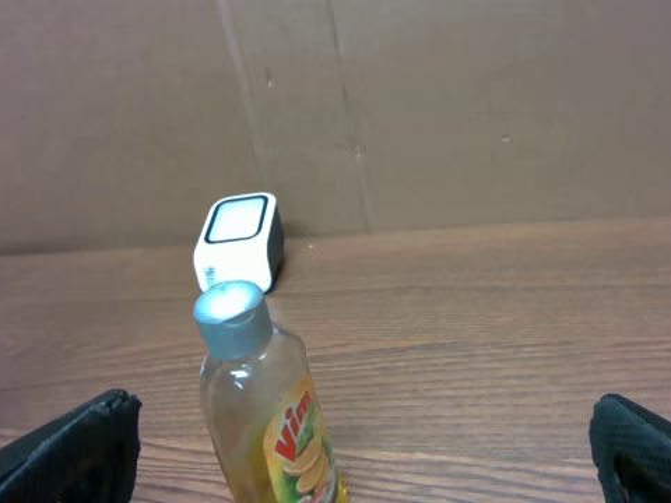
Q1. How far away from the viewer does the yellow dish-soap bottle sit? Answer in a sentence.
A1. The camera is separated from the yellow dish-soap bottle by 0.212 m.

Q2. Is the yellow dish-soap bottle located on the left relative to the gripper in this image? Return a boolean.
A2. true

